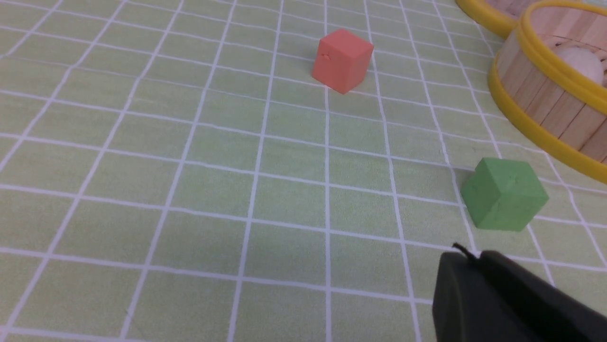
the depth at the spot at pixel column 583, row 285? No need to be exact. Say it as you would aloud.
twenty-nine centimetres
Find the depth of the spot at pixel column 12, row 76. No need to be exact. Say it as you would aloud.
thirty-one centimetres
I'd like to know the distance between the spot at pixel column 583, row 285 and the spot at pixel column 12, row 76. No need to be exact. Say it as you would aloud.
forty-two centimetres
